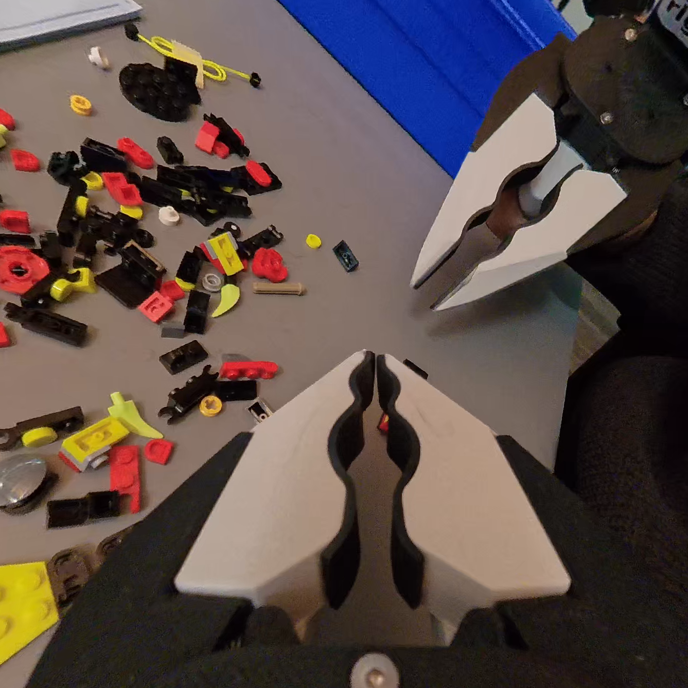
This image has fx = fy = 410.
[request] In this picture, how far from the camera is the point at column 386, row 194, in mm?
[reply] 310
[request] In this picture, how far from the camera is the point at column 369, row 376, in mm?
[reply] 123
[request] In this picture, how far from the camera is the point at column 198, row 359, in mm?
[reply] 171
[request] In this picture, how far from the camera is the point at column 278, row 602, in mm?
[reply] 61
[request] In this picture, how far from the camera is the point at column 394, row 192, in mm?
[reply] 317
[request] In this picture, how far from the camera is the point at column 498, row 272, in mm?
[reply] 187
